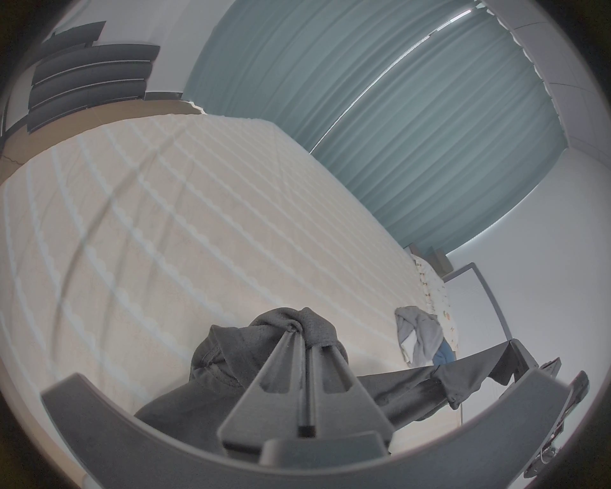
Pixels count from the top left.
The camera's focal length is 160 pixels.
What's the distance to point (328, 180) from the camera position?
It's roughly 0.907 metres from the lens.
I'd like the distance from the camera to point (451, 256).
Point (451, 256) sits about 1.367 metres away.
Point (409, 232): less than 0.61 metres from camera?
no
Which has the larger depth value, point (374, 141) or point (257, 184)?
The farther one is point (374, 141).
how far away is point (386, 272) from the camera in this shot
0.697 metres or so.
